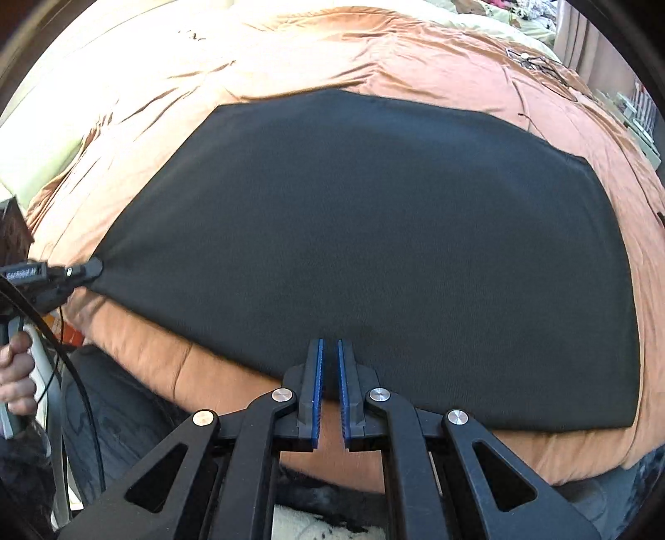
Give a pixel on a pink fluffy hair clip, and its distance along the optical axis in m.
There isn't a pink fluffy hair clip in this view.
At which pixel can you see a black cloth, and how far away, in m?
(374, 249), 0.160 meters
